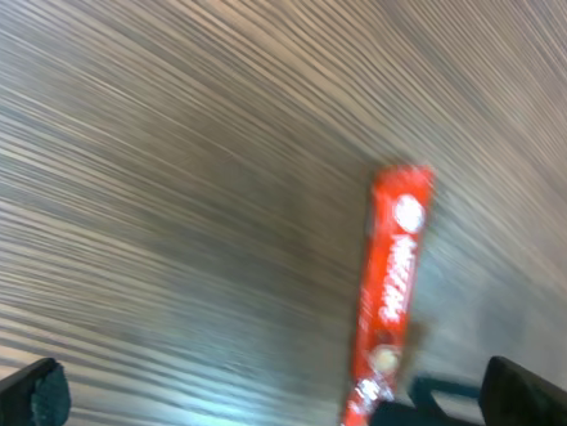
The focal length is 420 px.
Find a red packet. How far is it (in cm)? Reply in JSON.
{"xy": [404, 182], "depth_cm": 19.8}
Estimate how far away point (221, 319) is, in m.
0.185
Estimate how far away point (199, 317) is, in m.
0.180
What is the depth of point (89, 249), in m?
0.152
